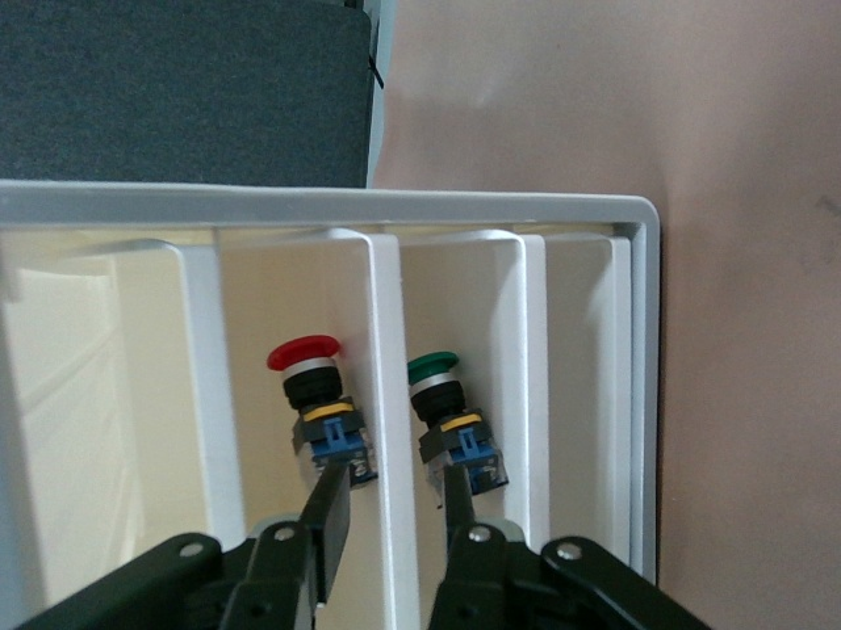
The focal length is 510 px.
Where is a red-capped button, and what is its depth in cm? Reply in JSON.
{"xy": [313, 347], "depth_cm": 25.3}
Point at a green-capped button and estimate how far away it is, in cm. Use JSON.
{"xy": [434, 364], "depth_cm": 27.7}
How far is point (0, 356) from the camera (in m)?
0.170
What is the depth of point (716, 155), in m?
0.238
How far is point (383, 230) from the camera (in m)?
0.204
